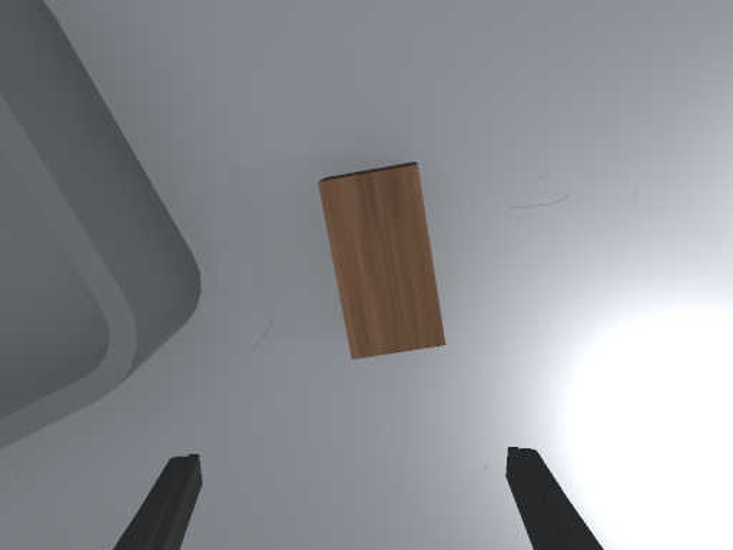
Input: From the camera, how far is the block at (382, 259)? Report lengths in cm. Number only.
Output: 18.5
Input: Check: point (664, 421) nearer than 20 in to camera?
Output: yes
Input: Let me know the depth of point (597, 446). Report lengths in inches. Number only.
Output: 8.6
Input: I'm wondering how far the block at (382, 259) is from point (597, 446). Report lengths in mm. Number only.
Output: 106
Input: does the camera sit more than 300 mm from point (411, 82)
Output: no
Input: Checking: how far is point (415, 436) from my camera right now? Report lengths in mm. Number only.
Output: 219
